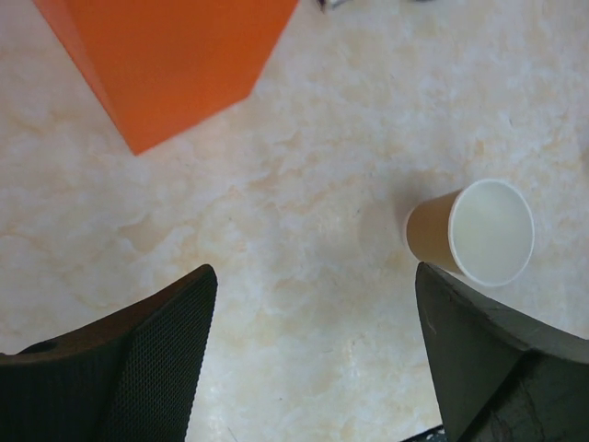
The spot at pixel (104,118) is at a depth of 32.3cm.
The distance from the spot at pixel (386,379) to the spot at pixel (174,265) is 22.9cm.
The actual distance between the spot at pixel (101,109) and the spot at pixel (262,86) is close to 13.4cm.
